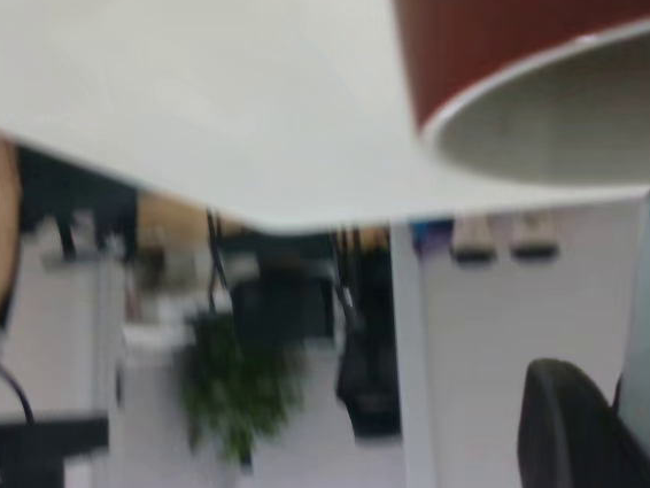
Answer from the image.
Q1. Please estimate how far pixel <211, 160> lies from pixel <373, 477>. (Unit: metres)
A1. 3.50

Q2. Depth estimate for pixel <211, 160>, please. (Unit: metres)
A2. 0.49

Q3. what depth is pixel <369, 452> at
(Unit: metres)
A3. 3.75

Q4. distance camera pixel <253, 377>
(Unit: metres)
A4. 4.16

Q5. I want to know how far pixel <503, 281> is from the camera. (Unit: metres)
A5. 1.42

